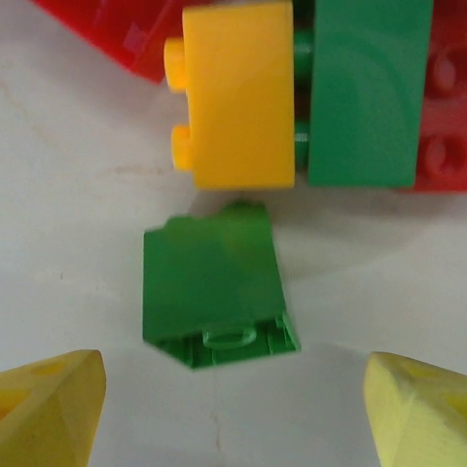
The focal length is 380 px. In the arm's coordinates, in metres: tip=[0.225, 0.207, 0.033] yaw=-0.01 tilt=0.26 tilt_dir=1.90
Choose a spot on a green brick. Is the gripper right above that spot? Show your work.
Green brick: pixel (212, 292)
Where the gripper would land: (237, 351)
Gap right in the picture ≈ -0.004 m
Gap up in the picture ≈ 0.024 m
Picture right, in the arm's axes = (cos(yaw), sin(yaw)) = (cos(-0.01), sin(-0.01)) = (1.000, -0.010)
Picture up, in the arm's axes = (-sin(yaw), cos(yaw)) = (0.010, 1.000)
Move = gap right × picture right + gap up × picture up = -0.004 × (1.000, -0.010) + 0.024 × (0.010, 1.000) = (-0.004, 0.024) m
Goal = tip + move = (0.225, 0.207) + (-0.004, 0.024) = (0.221, 0.231) m
Length of the move = √((-0.004)² + 0.024²) = 0.024 m
Lined up (within 0.02 m)? 0.024 ≥ 0.02, so no
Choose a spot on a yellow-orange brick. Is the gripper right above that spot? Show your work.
Yellow-orange brick: pixel (236, 92)
Where the gripper would land: (237, 351)
Gap right in the picture ≈ 0.000 m
Gap up in the picture ≈ 0.063 m
Picture right, in the arm's axes = (cos(yaw), sin(yaw)) = (cos(-0.01), sin(-0.01)) = (1.000, -0.010)
Picture up, in the arm's axes = (-sin(yaw), cos(yaw)) = (0.010, 1.000)
Move = gap right × picture right + gap up × picture up = 0.000 × (1.000, -0.010) + 0.063 × (0.010, 1.000) = (0.001, 0.063) m
Goal = tip + move = (0.225, 0.207) + (0.001, 0.063) = (0.226, 0.270) m
Length of the move = √(0.001² + 0.063²) = 0.063 m
Lined up (within 0.02 m)? 0.063 ≥ 0.02, so no
